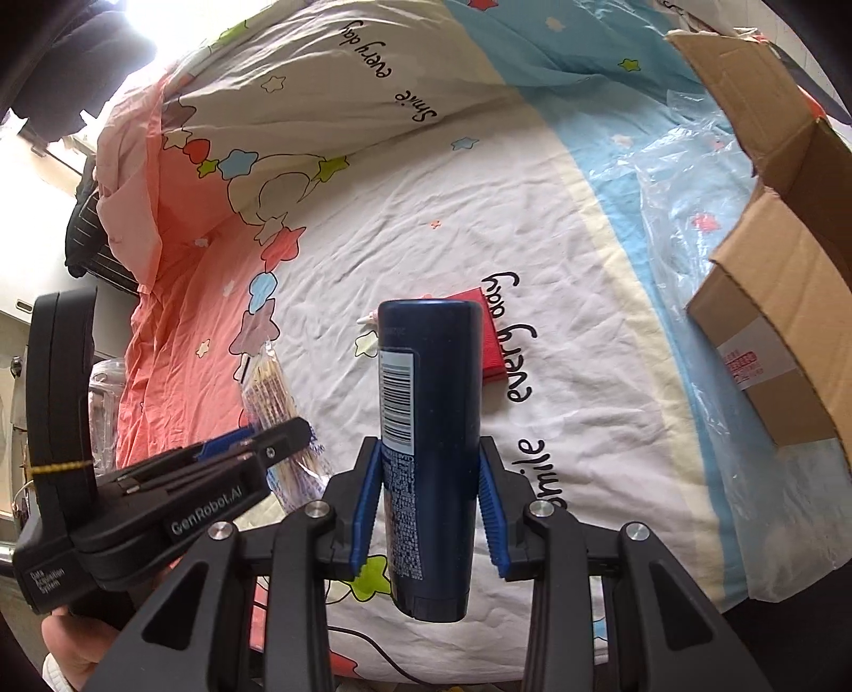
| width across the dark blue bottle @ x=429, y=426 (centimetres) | 3 |
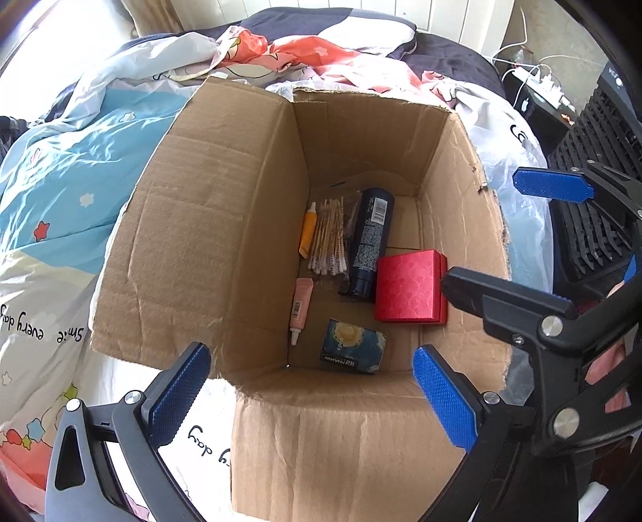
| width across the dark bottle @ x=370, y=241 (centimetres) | 4 |
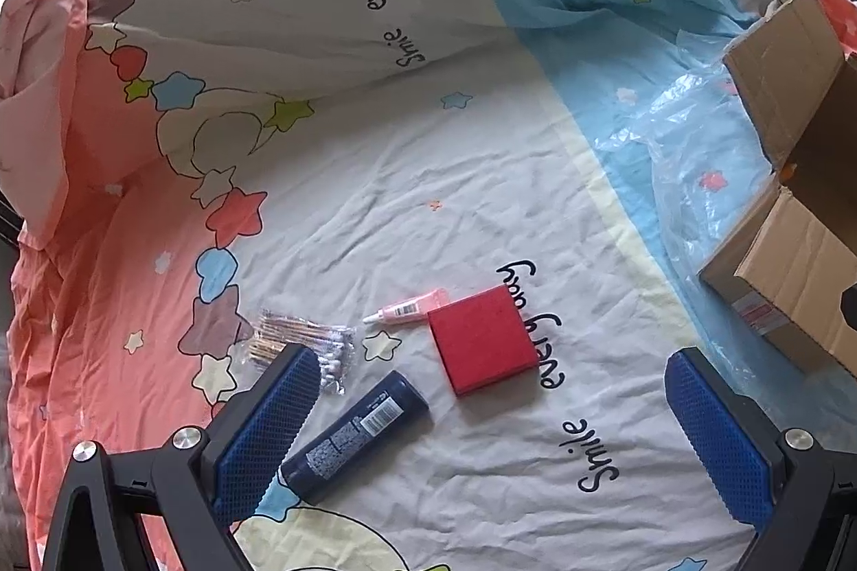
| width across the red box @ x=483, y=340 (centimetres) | 7 |
